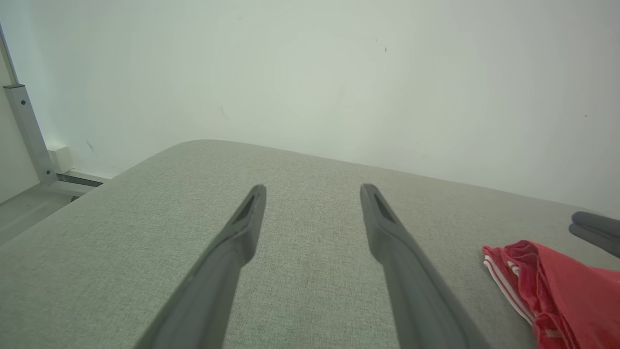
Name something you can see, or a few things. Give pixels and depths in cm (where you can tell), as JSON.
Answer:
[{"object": "metal rail", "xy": [27, 131]}, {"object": "garment", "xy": [557, 291], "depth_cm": 19.8}]

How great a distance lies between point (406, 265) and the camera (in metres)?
0.071

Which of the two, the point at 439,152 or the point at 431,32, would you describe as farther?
the point at 439,152

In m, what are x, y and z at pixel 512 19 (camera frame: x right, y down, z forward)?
(0.468, -0.384, 0.511)

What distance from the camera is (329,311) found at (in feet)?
0.699

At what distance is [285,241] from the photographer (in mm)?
270

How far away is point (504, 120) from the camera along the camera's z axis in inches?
23.94

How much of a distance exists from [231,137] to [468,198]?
61.6 centimetres

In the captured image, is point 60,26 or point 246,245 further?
point 60,26

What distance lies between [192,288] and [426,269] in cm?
6.6

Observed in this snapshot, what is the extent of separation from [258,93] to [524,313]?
0.665 m

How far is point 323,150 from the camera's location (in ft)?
2.272

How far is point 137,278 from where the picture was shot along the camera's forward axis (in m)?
0.216

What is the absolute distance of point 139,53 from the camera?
0.615m

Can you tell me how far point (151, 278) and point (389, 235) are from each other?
23.5 centimetres

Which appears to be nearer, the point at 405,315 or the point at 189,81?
the point at 405,315

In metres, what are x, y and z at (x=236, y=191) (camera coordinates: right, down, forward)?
(-0.106, 0.009, 0.343)

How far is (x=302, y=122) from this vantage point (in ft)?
2.178
